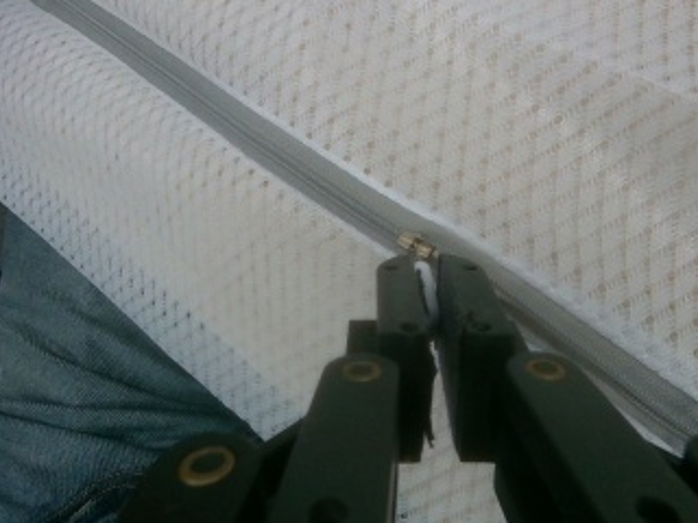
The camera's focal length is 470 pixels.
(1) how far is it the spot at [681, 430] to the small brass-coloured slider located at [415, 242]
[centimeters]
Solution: 8.6 cm
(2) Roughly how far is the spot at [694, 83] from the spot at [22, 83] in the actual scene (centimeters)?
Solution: 26.2 cm
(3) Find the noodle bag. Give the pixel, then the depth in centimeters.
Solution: The camera can't see the noodle bag from here.
